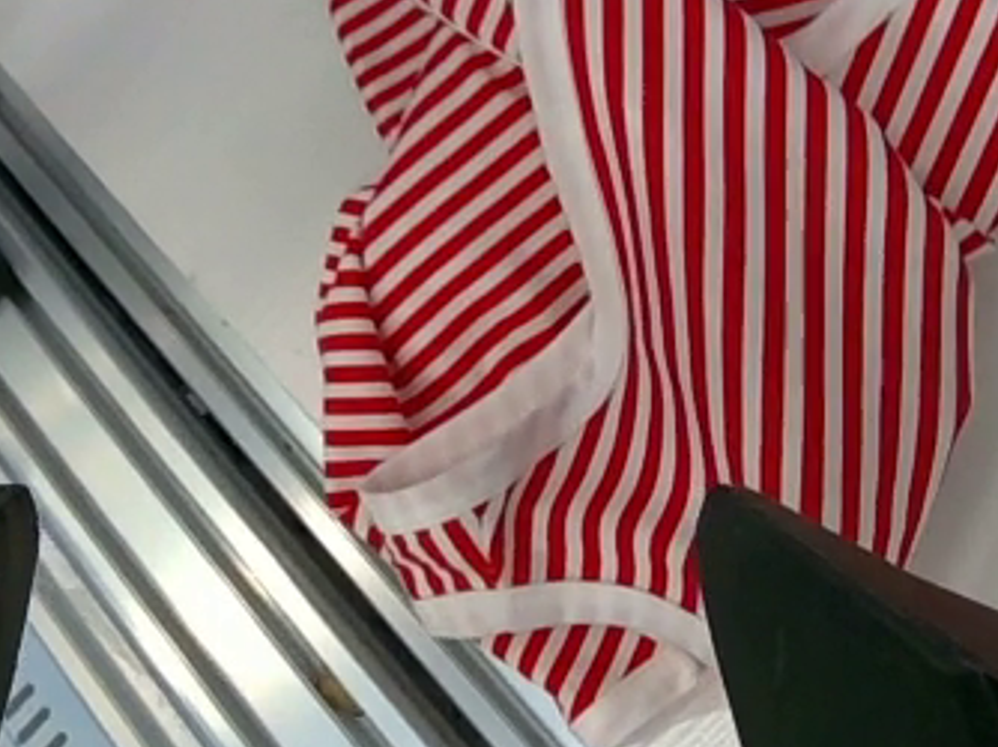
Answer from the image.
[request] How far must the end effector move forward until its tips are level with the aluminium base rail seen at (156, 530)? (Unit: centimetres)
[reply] 13.4
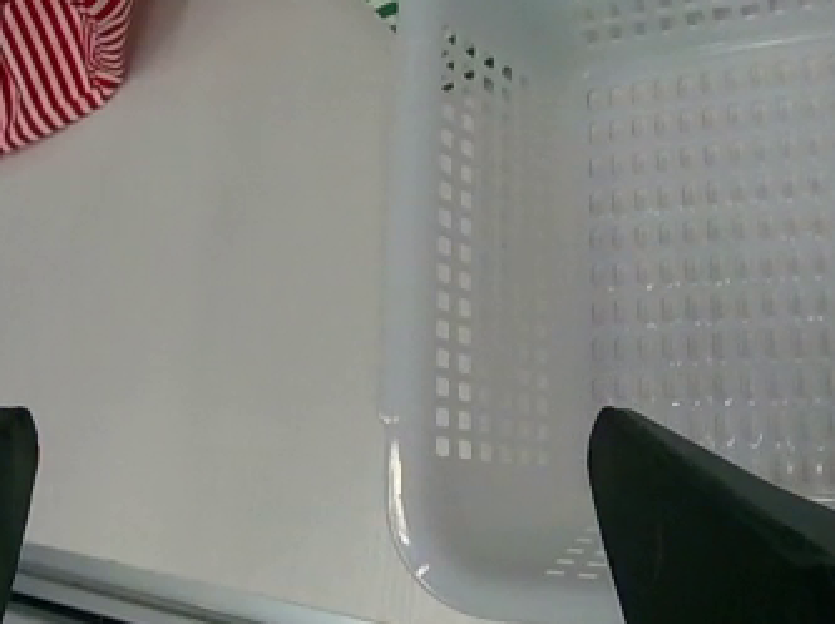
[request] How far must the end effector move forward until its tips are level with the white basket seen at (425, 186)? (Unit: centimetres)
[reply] 17.5
